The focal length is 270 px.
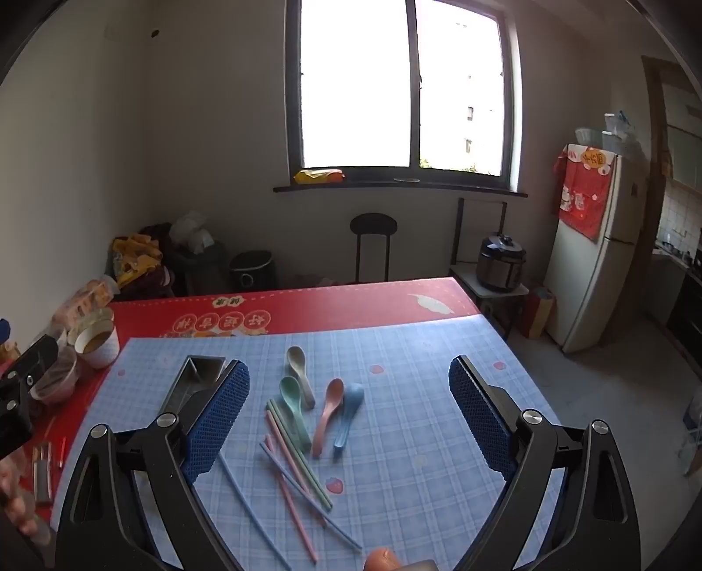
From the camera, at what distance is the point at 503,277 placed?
4.106 feet

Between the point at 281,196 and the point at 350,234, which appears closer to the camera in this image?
the point at 281,196

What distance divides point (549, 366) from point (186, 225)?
2.221 metres

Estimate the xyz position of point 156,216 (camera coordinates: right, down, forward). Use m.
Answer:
(-1.098, -0.434, 1.250)

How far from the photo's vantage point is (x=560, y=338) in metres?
1.414

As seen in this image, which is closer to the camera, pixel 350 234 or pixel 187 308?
pixel 187 308

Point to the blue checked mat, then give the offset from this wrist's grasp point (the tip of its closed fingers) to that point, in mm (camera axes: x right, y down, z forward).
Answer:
(417, 351), offset (152, 92, 431)

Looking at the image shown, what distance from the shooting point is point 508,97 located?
3.932ft

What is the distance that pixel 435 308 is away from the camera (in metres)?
0.693

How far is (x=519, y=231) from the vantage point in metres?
1.551

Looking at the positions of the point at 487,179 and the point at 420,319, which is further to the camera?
the point at 487,179

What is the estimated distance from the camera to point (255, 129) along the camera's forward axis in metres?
1.136

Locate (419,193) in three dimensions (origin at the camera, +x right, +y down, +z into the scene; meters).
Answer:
(0.402, -0.539, 1.392)

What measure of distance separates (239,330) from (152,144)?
128.6 cm

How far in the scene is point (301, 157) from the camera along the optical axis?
1.350 m

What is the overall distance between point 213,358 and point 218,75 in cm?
138.4

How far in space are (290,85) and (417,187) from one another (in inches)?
35.37

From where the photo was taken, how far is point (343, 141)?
1.353m
